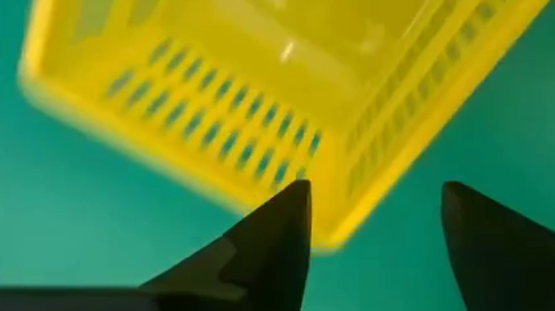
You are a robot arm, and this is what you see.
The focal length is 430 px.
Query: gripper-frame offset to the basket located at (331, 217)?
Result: I'd say 1.4 centimetres to the left, 3.0 centimetres down and 4.3 centimetres forward.
